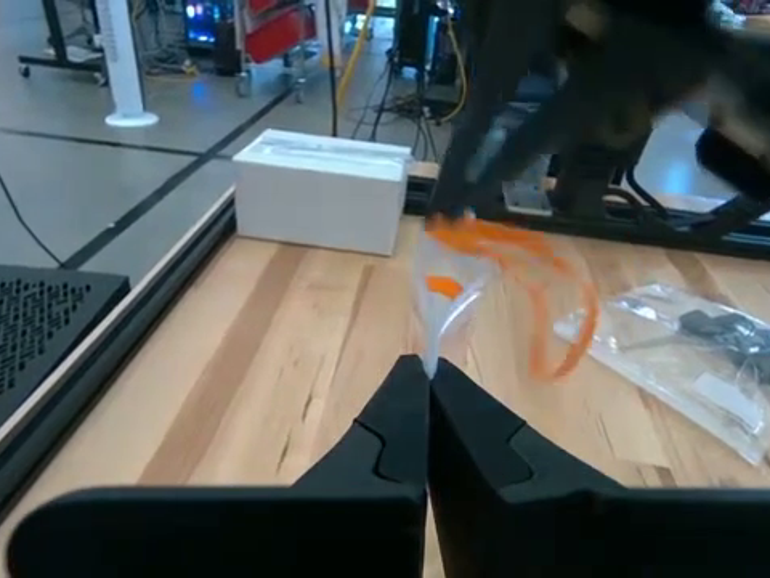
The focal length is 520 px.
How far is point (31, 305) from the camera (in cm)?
64.0
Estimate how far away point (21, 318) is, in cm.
61.7
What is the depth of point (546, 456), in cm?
6.5
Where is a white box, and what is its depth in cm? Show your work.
Position in the image: (321, 183)
Opposite edges: (238, 180), (403, 202)
Size in the image = √((403 − 238)² + (202 − 180)²) = 166 px
True size ≈ 15.6 cm
Depth = focal length × true size / size in the image = 520 × 15.6 / 166 = 48.9 cm
